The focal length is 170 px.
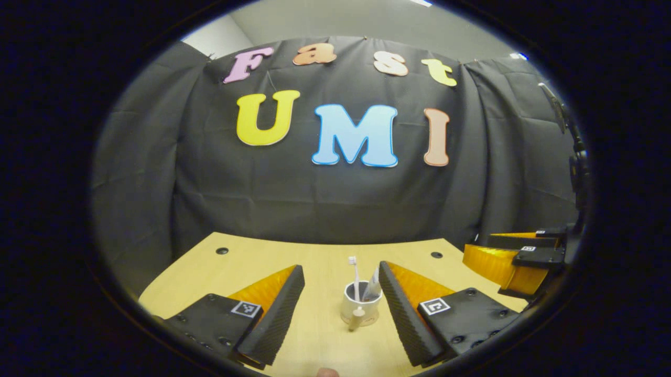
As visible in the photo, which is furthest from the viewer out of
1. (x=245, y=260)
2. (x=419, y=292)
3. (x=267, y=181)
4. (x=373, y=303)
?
(x=267, y=181)

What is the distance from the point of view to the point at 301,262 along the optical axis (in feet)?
1.858

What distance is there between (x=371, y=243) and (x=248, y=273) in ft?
1.881

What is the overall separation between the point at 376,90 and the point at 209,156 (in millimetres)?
891

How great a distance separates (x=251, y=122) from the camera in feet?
2.096

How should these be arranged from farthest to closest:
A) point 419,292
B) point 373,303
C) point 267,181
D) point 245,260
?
point 267,181, point 245,260, point 373,303, point 419,292

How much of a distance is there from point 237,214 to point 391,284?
826mm

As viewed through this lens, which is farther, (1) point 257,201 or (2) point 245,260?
(1) point 257,201

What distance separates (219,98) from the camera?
0.587 meters

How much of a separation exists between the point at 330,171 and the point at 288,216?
0.301 metres

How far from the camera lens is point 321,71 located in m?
0.592

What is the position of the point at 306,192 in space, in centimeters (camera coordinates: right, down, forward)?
(-13.1, 0.0, 72.0)

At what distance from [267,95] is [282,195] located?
558mm

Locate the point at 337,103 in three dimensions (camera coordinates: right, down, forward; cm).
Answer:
(0.1, -44.6, 63.9)

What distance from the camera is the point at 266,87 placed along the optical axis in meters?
0.601

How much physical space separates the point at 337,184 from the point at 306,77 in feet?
1.985

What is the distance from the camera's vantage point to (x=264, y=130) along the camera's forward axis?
0.656 metres

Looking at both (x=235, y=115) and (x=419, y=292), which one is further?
(x=235, y=115)

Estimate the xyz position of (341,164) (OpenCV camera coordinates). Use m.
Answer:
(0.017, -0.140, 0.703)

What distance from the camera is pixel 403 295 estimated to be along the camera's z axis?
0.249ft

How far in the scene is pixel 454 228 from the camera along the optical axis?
0.675 metres

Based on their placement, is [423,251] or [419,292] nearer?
[419,292]

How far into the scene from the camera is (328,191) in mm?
723
